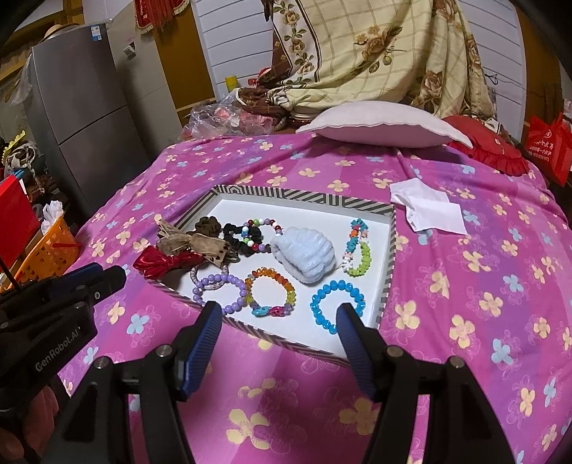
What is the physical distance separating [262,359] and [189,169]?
0.591 meters

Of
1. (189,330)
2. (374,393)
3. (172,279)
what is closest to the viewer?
(374,393)

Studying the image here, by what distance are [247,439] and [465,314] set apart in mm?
274

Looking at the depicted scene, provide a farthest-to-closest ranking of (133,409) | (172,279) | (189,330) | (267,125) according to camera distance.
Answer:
(267,125)
(172,279)
(133,409)
(189,330)

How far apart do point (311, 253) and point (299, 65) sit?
97.2cm

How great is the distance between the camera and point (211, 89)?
1.094 meters

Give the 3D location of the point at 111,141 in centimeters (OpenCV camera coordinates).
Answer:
(-102.4, -56.4, 97.0)

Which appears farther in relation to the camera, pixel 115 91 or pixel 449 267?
pixel 115 91

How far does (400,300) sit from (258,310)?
0.162 metres

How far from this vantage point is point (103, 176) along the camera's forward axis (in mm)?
970

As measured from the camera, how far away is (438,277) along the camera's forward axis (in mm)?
232

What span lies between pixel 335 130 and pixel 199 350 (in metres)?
0.504

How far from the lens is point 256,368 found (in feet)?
0.650

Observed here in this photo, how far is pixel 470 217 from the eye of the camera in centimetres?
31.1

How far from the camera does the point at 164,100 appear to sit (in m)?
1.240

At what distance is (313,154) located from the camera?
54.0cm

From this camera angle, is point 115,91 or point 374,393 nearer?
point 374,393

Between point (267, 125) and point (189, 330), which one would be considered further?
point (267, 125)

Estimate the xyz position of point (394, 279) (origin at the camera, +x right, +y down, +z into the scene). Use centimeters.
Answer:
(13.3, 5.6, 24.9)

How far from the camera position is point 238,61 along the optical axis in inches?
37.40

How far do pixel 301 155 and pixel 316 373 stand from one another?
0.490m

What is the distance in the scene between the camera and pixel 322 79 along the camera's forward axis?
801 millimetres

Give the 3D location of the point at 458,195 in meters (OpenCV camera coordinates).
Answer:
(0.352, -0.080, 0.360)
